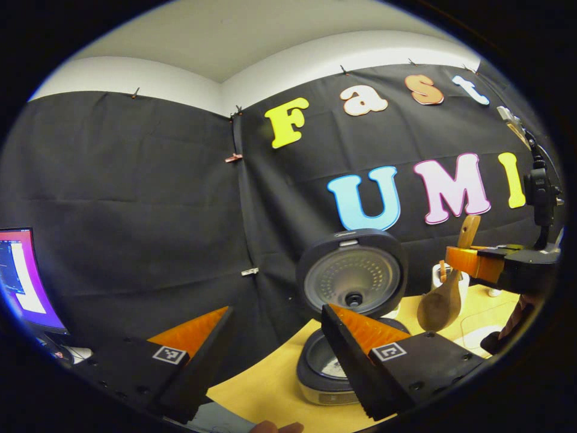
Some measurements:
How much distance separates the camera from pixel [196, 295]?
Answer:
approximately 0.738 m
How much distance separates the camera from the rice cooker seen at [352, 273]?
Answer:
approximately 0.381 m
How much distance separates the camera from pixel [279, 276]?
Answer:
approximately 1.035 m
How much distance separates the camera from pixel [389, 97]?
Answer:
approximately 0.724 m
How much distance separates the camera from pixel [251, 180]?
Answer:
approximately 1.100 m
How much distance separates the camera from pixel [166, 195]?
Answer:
approximately 0.715 m
